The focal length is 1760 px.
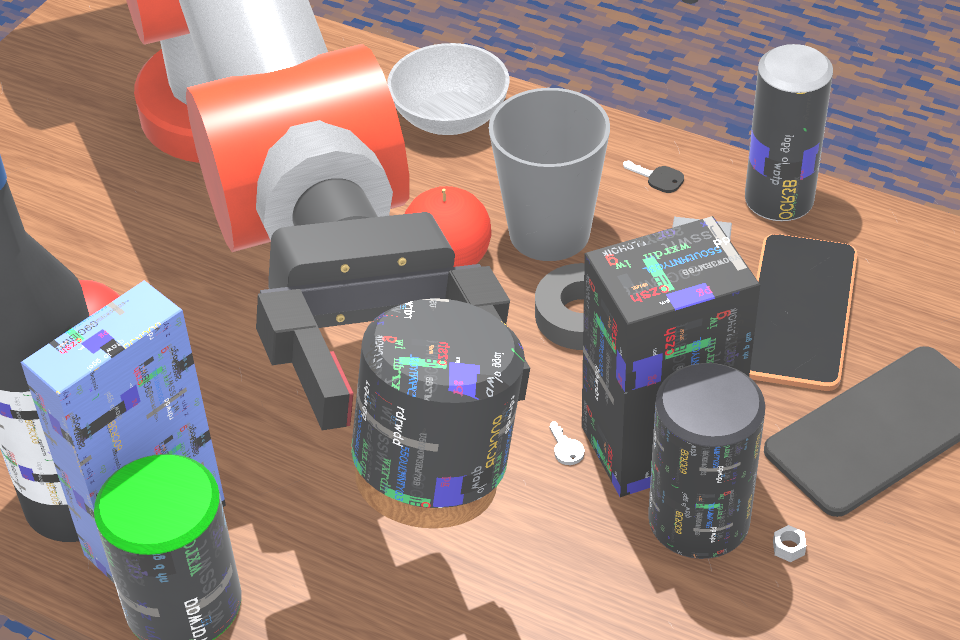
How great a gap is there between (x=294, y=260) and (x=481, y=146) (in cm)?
45.7

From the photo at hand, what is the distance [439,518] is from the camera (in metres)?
0.920

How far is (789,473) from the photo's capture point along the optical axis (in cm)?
116.7

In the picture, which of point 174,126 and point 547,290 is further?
point 174,126

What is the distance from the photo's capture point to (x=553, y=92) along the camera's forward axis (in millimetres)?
1293

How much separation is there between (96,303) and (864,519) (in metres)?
0.539

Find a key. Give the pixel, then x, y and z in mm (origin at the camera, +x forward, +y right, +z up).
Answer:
(659, 177), at (1376, 140, 111)

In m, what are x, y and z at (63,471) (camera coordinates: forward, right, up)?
(1.072, -0.253, -0.092)

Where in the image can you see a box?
(118,400)

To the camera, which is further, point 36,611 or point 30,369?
point 36,611

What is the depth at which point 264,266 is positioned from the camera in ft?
4.351

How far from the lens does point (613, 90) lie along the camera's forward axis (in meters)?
2.620

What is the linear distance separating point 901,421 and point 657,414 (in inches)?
8.71

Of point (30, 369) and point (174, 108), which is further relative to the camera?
point (174, 108)

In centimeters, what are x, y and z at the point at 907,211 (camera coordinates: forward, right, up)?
(134.6, 32.7, 8.3)

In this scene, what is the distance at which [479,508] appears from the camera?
932 mm

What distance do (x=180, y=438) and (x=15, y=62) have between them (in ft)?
1.791

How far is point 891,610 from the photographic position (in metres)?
1.100

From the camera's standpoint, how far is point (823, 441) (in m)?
1.183
